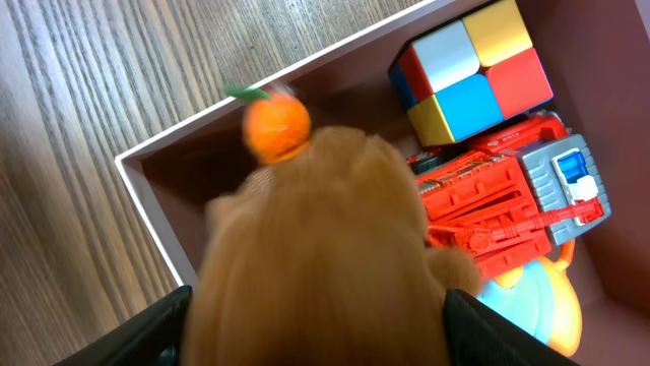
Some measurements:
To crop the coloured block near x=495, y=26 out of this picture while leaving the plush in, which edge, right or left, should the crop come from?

right

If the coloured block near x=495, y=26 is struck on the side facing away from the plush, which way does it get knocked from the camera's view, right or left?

left

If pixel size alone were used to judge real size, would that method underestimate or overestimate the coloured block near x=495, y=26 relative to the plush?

underestimate

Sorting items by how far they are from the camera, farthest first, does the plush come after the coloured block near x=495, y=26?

yes

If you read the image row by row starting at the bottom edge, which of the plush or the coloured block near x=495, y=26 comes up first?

the plush

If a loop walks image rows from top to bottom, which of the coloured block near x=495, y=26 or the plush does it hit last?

the plush

